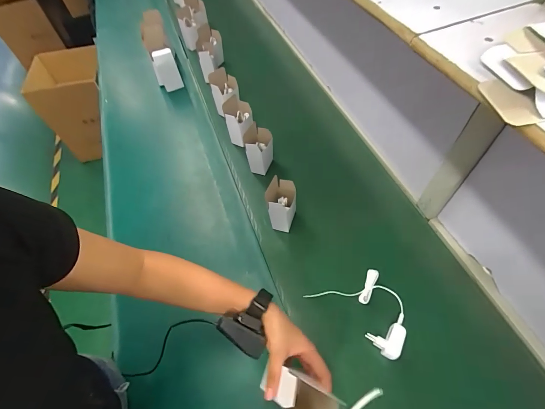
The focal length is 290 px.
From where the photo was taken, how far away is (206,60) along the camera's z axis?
1055 millimetres

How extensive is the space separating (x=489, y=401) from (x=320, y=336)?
38.5 cm

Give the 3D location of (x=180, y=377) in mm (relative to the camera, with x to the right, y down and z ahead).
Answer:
(-168, 316, 530)

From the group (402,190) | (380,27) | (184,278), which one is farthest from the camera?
(380,27)

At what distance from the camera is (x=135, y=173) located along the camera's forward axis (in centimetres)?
110.5

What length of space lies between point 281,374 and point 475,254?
1.667 feet

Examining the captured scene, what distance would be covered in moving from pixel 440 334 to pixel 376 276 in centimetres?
23.6

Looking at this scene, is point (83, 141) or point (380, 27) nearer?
point (380, 27)

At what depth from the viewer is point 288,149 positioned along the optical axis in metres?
1.286

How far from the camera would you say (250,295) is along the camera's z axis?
1.400 ft

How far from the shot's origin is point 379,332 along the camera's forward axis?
55.2cm

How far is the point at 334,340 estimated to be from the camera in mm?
566

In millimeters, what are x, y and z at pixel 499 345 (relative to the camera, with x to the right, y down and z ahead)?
(484, 301, 618)

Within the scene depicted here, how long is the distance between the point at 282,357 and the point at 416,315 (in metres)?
0.457

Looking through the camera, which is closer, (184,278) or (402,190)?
(184,278)

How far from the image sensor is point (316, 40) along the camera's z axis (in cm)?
126.5

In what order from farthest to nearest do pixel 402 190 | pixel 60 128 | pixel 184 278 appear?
pixel 60 128
pixel 402 190
pixel 184 278

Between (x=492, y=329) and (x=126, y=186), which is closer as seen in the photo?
(x=492, y=329)

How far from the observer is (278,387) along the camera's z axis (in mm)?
378

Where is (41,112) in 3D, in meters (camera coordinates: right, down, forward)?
(-1.306, -0.523, 1.646)

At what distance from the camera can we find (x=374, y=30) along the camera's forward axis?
1.262 meters

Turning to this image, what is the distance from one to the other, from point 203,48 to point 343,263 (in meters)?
0.886

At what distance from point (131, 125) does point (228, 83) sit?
1.344 feet
